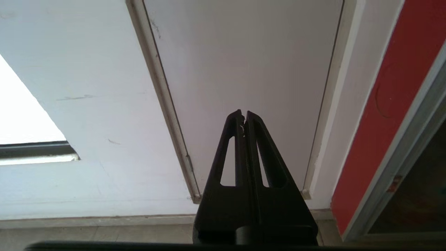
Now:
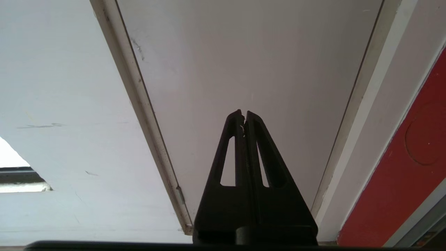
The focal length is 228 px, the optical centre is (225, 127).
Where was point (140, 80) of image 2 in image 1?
[157, 56]
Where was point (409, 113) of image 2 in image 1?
[378, 77]
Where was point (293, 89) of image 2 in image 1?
[281, 61]
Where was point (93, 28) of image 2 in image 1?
[122, 11]
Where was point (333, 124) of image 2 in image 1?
[317, 92]
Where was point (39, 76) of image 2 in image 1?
[78, 53]
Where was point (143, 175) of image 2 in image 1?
[158, 142]
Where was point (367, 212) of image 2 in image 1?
[351, 172]
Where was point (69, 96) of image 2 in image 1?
[100, 70]
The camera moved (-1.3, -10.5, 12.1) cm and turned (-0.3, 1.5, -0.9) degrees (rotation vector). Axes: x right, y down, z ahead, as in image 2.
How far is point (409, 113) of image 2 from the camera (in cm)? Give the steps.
Same point in image 1: (378, 77)
Lens distortion: small
With the camera's turn undone = (378, 77) rotated by (0.3, -1.5, 0.9) degrees = (370, 79)
Parallax in x = 370 − 409 = -39 px
Pixels from centre = 370 − 225 = 145 px
Depth = (focal length × move right − pixels from centre × move ahead) / parallax = (228 × (-1.3) − 145 × 12.1) / (-39) = (-296.4 − 1754.5) / (-39) = -2050.9 / (-39) = 52.6 cm
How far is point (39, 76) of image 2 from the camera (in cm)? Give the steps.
Same point in image 1: (78, 53)
Lens distortion: small
With the camera's turn undone = (78, 53) rotated by (0.3, -1.5, 0.9) degrees = (70, 48)
Parallax in x = 70 − 39 = 31 px
Pixels from centre = 70 − 225 = -155 px
Depth = (focal length × move right − pixels from centre × move ahead) / parallax = (228 × (-1.3) − (-155) × 12.1) / 31 = (-296.4 − (-1875.5)) / 31 = 1579.1 / 31 = 50.9 cm
